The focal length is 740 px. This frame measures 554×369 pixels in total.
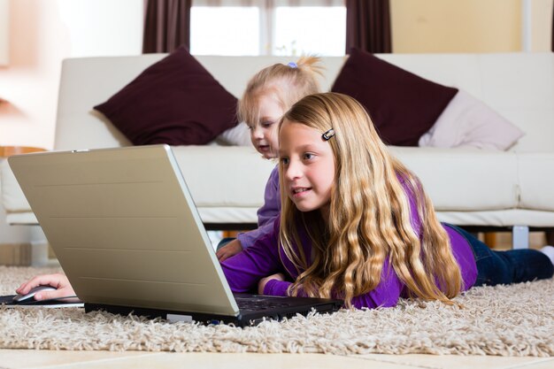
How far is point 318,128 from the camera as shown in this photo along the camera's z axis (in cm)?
132

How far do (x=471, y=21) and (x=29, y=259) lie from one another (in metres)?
4.00

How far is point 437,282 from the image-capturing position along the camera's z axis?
1438 mm

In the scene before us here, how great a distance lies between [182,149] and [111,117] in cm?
54

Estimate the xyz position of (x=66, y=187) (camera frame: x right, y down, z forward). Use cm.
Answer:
(-29, 0, 103)

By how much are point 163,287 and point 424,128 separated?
2046 millimetres

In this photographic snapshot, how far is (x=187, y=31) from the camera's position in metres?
6.20

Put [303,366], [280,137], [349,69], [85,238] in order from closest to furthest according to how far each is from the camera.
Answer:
[303,366], [85,238], [280,137], [349,69]

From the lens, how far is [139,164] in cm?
93

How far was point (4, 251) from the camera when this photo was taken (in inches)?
129

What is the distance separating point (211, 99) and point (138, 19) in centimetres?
290

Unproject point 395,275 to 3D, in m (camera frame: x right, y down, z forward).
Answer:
(0.21, 0.16, 1.34)

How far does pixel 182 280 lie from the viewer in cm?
104

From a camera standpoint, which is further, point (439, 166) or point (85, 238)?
point (439, 166)

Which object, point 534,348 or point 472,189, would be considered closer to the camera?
point 534,348

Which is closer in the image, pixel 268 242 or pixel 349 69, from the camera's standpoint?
pixel 268 242

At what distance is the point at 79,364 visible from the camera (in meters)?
0.85

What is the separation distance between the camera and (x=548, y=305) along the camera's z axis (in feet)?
4.48

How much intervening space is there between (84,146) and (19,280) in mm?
1074

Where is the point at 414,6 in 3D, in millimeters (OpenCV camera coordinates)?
(1135, -1467, 6094)

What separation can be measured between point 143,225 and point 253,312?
207 mm

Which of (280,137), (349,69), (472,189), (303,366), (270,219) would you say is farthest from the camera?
(349,69)

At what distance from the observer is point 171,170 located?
906 millimetres
